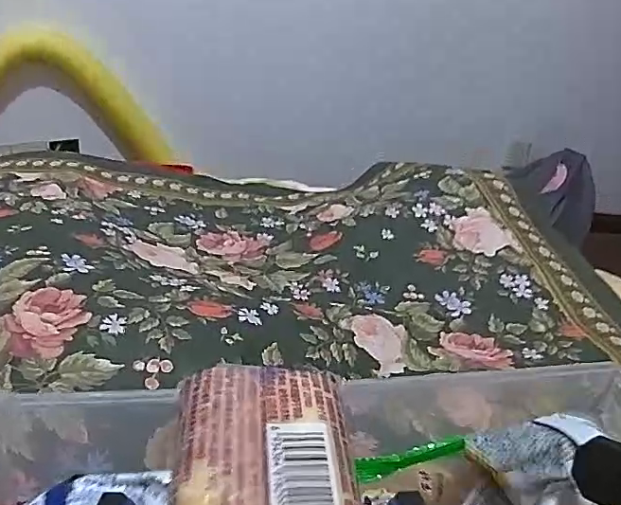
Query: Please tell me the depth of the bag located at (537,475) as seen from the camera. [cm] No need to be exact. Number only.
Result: 17
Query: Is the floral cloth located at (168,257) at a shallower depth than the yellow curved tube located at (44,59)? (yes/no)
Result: yes
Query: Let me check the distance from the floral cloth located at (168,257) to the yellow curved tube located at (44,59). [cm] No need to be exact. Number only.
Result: 90
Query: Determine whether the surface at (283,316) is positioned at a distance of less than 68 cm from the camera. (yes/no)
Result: yes
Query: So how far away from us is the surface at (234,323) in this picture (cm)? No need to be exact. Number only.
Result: 31
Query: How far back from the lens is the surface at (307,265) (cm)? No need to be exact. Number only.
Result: 44
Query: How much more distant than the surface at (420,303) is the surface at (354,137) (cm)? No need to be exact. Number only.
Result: 104
